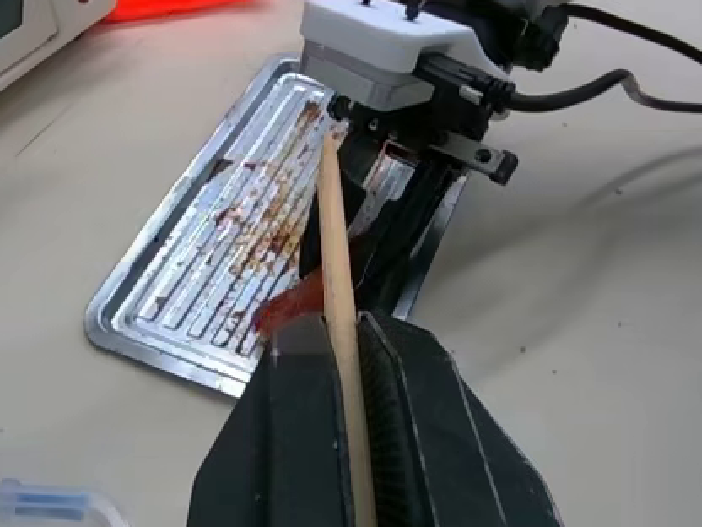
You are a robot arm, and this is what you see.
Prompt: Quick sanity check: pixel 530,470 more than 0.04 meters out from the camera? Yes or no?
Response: yes

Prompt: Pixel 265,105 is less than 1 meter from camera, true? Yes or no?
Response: yes

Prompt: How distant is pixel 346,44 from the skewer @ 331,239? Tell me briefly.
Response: The Euclidean distance from the skewer @ 331,239 to pixel 346,44 measures 0.131 meters.

